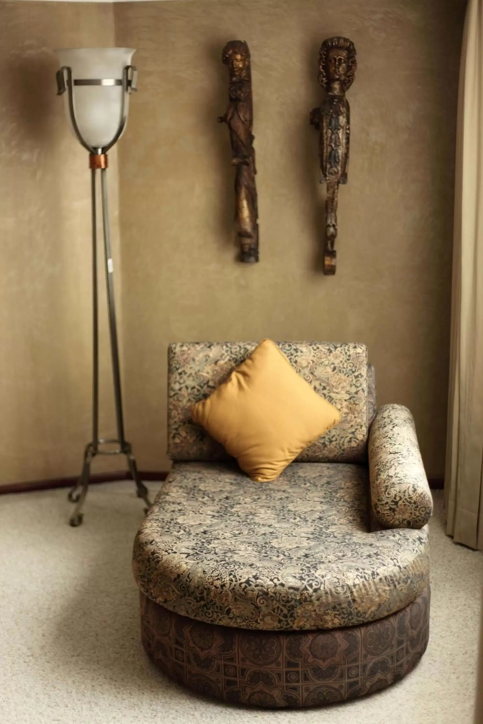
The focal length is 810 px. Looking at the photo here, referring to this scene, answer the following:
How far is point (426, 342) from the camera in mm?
3844

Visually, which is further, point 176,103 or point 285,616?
point 176,103

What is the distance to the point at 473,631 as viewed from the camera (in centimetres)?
269

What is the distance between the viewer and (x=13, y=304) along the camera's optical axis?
12.6 ft

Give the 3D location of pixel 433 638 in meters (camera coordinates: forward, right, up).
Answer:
(2.65, 0.62, -0.90)

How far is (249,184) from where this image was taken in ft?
12.0

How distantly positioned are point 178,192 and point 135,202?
0.22 meters

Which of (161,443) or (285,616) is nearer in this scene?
(285,616)

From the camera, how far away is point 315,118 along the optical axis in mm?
3588

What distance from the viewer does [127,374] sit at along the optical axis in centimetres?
406

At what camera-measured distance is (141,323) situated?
399 cm

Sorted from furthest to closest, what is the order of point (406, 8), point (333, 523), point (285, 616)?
point (406, 8) → point (333, 523) → point (285, 616)

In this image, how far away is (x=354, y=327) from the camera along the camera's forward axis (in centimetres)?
387

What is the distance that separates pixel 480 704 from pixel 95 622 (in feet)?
6.01

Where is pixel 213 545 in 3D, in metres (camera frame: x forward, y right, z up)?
(2.40, -0.08, -0.54)

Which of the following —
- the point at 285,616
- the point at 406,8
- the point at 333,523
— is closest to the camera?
the point at 285,616

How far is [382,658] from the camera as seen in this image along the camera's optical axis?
2301 millimetres

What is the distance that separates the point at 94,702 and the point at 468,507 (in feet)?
5.66

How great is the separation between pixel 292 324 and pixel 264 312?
149 mm

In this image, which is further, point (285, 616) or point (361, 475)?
point (361, 475)

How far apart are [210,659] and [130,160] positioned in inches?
95.5

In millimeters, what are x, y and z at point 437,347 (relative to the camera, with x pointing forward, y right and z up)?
(3842, 925, 70)

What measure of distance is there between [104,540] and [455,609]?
1.47m
